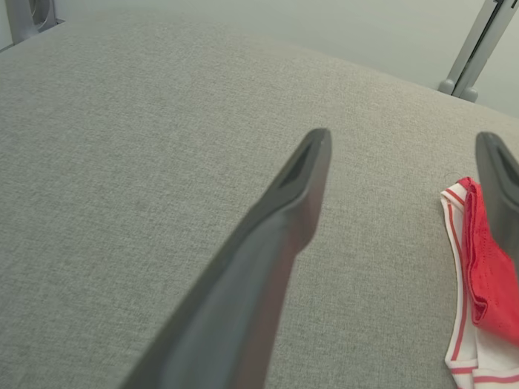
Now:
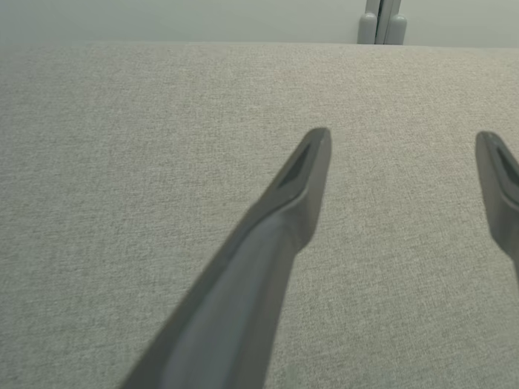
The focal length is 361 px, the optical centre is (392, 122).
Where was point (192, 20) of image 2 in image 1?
[315, 47]
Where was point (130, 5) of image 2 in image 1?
[277, 24]
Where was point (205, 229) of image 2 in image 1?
[340, 157]
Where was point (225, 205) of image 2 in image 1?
[353, 149]
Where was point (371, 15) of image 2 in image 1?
[451, 82]
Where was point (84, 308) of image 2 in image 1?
[271, 169]
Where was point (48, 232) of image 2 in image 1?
[254, 127]
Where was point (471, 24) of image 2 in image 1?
out of view
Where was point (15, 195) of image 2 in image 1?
[236, 102]
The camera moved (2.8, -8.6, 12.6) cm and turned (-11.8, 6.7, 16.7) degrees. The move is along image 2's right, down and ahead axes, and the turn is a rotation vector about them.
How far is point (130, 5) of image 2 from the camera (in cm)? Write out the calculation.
Match in image 1: (277, 24)
Lens distortion: too large to triangulate
Depth by eye ≈ 65.8 cm
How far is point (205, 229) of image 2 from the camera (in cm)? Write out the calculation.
Match in image 1: (340, 157)
Lens distortion: small
Without the rotation = (340, 157) rotated by (11.8, -6.7, -16.7) degrees = (298, 103)
Shift in y = 103 - 229 = -126 px
Pixels from centre = 103 - 122 = -19 px
Depth = (focal length · move down - pixels from centre · move ahead) / shift = (361 · (-8.6) - (-19) · 12.6) / (-126) = (-3104.6 - (-239.4)) / (-126) = -2865.2 / (-126) = 22.7 cm
